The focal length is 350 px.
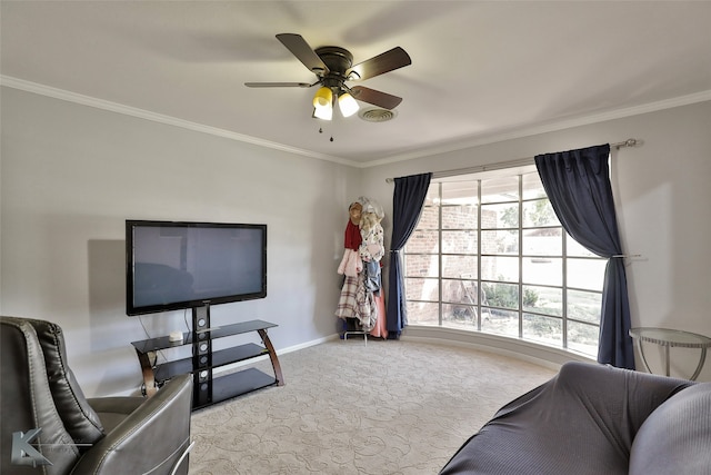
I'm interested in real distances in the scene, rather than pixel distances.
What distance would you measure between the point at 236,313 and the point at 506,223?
3.23 meters

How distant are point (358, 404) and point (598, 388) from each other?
174cm

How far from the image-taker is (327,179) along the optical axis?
15.2ft

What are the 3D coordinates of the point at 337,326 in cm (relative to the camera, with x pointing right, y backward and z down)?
(-25, -473, 121)

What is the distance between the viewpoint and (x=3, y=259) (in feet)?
8.01

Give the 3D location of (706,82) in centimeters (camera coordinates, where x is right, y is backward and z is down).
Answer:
(253, -252, -112)

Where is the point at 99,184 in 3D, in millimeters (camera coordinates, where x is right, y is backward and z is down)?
(-2096, -2854, -436)

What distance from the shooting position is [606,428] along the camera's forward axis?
1.48 m

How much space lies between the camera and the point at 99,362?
2.82m

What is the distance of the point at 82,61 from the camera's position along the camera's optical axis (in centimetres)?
224

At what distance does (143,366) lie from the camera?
2592 millimetres

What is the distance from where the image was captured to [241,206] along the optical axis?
12.3 feet

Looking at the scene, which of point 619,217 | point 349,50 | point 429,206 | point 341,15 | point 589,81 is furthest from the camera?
point 429,206

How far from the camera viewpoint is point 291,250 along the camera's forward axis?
4.21 metres

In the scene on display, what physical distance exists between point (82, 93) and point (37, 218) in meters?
1.01

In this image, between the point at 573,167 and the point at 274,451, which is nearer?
the point at 274,451

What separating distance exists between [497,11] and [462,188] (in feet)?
9.37

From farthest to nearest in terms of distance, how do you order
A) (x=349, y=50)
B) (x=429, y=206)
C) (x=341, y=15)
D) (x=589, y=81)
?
1. (x=429, y=206)
2. (x=589, y=81)
3. (x=349, y=50)
4. (x=341, y=15)

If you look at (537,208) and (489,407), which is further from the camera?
(537,208)

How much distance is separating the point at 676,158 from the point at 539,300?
1788 millimetres

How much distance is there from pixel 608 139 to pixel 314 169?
3.11 metres

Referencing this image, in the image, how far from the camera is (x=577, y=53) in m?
2.14
